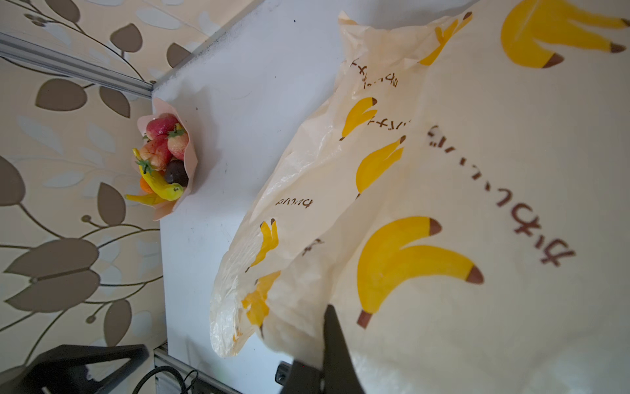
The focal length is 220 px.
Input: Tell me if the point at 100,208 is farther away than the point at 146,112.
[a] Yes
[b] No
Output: [b]
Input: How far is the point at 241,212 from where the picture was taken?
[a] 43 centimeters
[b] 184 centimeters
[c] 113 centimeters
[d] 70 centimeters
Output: [a]
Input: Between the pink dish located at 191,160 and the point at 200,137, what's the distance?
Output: 5 centimeters
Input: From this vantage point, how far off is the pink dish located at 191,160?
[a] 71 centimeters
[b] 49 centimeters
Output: [b]
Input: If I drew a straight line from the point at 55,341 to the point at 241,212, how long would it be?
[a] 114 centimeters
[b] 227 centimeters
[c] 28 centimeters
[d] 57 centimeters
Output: [d]
